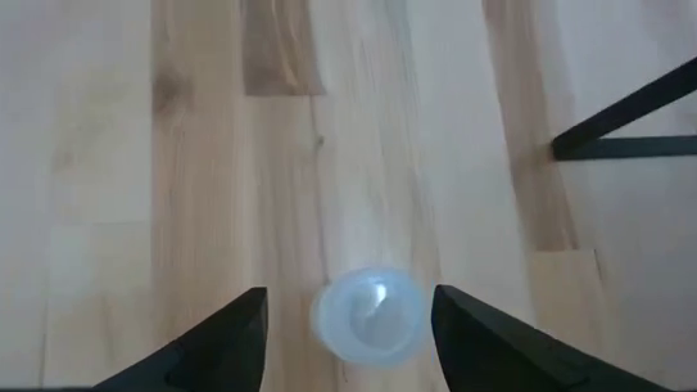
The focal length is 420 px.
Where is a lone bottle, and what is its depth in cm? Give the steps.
Location: (369, 315)
Endpoints: (369, 267), (369, 365)
Apparent span = 365 - 267 = 98 px
Actual span ≈ 3.0 cm
Depth = focal length * actual span / apparent span = 420 * 3.0 / 98 = 12.9 cm
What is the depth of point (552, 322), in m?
0.200
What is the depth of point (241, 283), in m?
0.187
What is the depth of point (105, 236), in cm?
18.4
